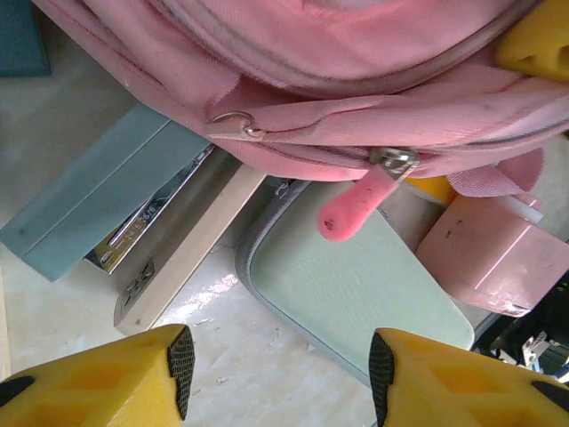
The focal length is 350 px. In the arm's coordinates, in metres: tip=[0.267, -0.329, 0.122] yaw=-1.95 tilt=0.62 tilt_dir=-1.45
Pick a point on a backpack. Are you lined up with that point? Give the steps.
Backpack: at (339, 116)
Spot straight below the gripper: (204, 270)
Error right in the picture ≈ 0.023 m
Error up in the picture ≈ 0.060 m
Picture right, in the arm's axes = (cos(yaw), sin(yaw)) = (cos(-1.95), sin(-1.95)) = (-0.370, -0.929)
Picture up, in the arm's axes = (-sin(yaw), cos(yaw)) = (0.929, -0.370)
Move = error right * picture right + error up * picture up = 0.023 * (-0.370, -0.929) + 0.060 * (0.929, -0.370) = (0.047, -0.044) m
Goal = tip + move = (0.267, -0.329) + (0.047, -0.044) = (0.314, -0.373) m
Distance to move = sqrt(0.047^2 + (-0.044)^2) = 0.064 m
Lined up (within 0.02 m)? 0.064 >= 0.02, so no
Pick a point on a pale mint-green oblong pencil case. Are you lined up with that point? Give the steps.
Pale mint-green oblong pencil case: at (336, 291)
Spot straight below the gripper: (204, 270)
Error right in the picture ≈ 0.063 m
Error up in the picture ≈ -0.019 m
Picture right, in the arm's axes = (cos(yaw), sin(yaw)) = (cos(-1.95), sin(-1.95)) = (-0.370, -0.929)
Picture up, in the arm's axes = (-sin(yaw), cos(yaw)) = (0.929, -0.370)
Move = error right * picture right + error up * picture up = 0.063 * (-0.370, -0.929) + (-0.019) * (0.929, -0.370) = (-0.041, -0.051) m
Goal = tip + move = (0.267, -0.329) + (-0.041, -0.051) = (0.226, -0.380) m
Distance to move = sqrt((-0.041)^2 + (-0.051)^2) = 0.065 m
Lined up (within 0.02 m)? 0.065 >= 0.02, so no
